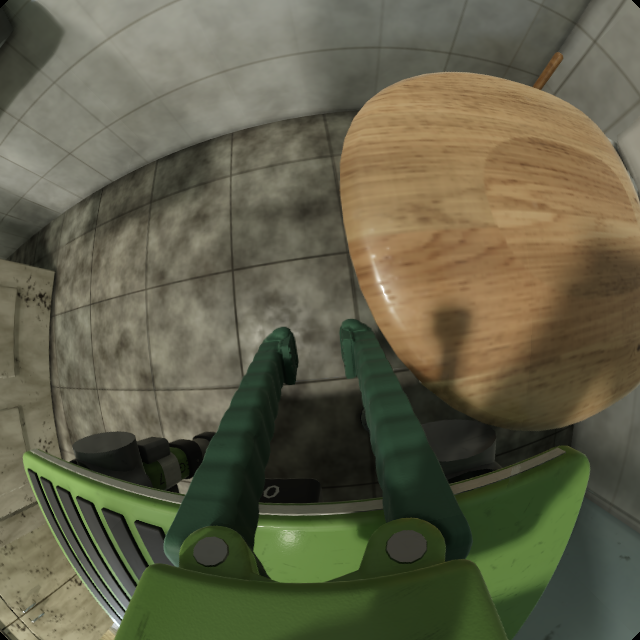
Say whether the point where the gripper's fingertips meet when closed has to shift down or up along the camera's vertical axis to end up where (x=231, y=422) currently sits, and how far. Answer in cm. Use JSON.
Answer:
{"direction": "down", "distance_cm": 2.1}

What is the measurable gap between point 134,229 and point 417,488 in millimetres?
977

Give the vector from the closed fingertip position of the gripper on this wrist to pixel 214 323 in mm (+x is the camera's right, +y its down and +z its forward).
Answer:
(-274, -15, 433)

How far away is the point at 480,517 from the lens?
0.361 ft

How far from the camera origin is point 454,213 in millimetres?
176

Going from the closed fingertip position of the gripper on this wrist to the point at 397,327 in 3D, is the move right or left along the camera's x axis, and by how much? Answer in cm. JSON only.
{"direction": "right", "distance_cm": 5.5}

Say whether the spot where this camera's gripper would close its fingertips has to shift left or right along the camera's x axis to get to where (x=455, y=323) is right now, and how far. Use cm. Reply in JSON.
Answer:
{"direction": "right", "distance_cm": 9.7}

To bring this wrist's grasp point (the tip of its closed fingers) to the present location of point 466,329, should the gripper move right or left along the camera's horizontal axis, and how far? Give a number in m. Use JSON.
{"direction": "right", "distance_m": 0.106}

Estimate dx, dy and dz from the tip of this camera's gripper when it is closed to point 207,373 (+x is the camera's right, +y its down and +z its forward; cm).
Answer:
(-29.6, 11.8, 42.9)

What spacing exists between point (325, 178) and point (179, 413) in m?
0.770

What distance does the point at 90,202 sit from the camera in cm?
75.0

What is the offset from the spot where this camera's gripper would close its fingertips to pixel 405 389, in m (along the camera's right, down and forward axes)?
(0.208, 0.144, 0.383)

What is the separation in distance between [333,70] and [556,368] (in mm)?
795

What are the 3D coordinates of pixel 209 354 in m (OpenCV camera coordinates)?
(-0.290, 0.091, 0.663)

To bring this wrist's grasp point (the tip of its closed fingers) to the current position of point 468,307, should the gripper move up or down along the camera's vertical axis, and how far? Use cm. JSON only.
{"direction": "up", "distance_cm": 3.3}

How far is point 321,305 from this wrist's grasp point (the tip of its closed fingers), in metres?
0.415

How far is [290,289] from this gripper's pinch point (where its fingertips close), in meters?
0.437

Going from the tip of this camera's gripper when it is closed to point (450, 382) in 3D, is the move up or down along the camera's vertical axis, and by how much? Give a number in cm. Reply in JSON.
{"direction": "down", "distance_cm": 2.1}

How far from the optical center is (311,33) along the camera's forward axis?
0.369 meters

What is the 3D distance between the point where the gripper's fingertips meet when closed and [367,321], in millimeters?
416
